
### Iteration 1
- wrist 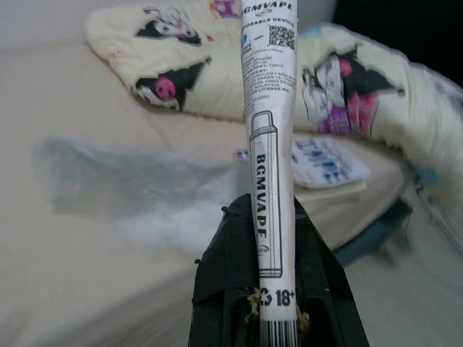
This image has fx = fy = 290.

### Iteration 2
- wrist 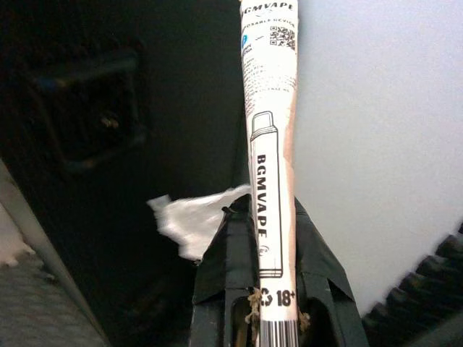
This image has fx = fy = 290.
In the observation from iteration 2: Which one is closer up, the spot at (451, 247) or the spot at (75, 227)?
The spot at (75, 227).
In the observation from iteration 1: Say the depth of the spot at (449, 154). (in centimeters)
53 centimetres.
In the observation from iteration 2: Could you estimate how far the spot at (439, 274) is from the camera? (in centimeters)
42 centimetres.
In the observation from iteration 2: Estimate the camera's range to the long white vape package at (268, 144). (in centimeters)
8 centimetres.
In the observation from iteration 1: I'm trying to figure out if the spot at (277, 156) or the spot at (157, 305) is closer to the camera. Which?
The spot at (277, 156).
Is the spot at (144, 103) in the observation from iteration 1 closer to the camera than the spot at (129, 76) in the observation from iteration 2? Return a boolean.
False
